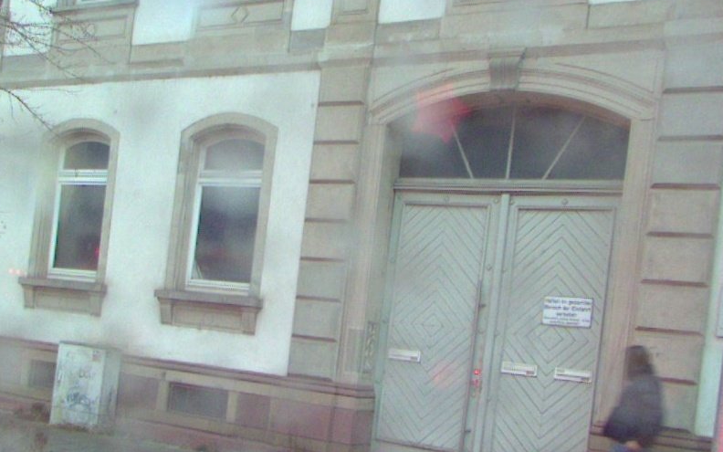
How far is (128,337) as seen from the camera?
441 inches

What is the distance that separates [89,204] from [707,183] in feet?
24.1

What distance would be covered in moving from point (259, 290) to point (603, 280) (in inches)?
149

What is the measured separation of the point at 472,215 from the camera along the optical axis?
396 inches

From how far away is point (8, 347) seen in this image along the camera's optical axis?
12026mm

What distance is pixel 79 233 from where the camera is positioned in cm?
1192

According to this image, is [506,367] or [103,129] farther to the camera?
[103,129]

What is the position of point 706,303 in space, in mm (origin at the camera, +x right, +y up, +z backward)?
(3029, -690, -8431)

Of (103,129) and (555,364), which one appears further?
(103,129)

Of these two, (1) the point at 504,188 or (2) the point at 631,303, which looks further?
(1) the point at 504,188

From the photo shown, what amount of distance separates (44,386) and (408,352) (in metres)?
5.20

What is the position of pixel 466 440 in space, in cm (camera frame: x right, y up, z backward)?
(112, -221, -964)

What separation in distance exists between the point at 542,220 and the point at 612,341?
5.01 ft

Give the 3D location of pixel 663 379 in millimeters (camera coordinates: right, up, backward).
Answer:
(2448, -1226, -7634)

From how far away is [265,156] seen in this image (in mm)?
10733

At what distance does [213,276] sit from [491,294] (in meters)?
3.40

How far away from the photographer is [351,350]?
988 cm

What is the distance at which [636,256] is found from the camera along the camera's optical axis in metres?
8.84

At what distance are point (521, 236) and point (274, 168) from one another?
115 inches

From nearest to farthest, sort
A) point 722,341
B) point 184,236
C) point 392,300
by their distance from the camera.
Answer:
point 722,341 → point 392,300 → point 184,236

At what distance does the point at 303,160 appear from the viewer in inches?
414

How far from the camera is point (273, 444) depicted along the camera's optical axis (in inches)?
395

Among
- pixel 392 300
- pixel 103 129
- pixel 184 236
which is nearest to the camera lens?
pixel 392 300
